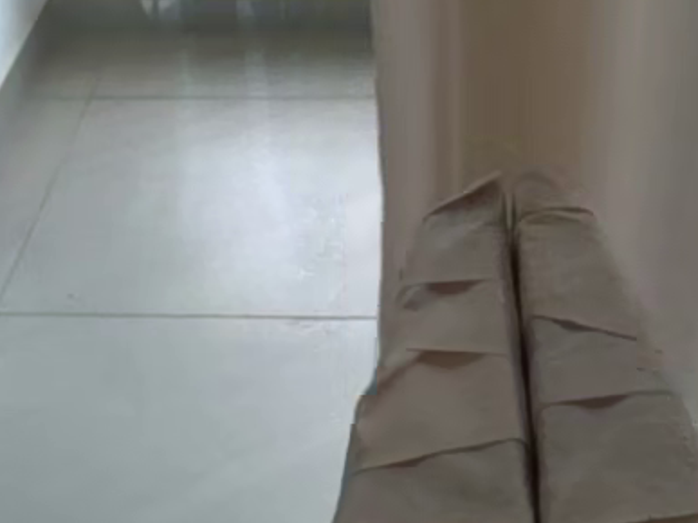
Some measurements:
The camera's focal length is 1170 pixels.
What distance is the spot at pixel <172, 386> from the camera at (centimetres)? about 155.8 cm
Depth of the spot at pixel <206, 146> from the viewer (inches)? about 73.8 in
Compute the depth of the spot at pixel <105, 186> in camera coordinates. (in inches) about 72.1 in
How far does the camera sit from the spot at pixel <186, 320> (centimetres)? about 163.3 cm
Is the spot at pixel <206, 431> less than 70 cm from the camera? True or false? false
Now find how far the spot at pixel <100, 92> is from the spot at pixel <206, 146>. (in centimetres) about 24.2 cm
